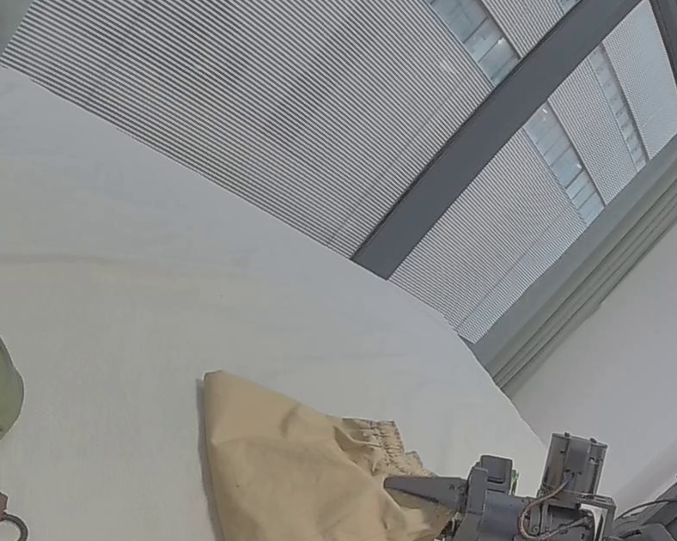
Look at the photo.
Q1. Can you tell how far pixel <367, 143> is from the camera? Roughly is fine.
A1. about 149 cm

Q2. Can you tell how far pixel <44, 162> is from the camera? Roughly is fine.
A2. about 64 cm

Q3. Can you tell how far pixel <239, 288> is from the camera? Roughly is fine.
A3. about 73 cm

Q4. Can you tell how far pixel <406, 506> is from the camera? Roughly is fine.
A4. about 37 cm

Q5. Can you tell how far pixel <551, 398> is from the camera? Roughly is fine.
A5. about 203 cm

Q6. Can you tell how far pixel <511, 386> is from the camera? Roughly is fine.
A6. about 211 cm

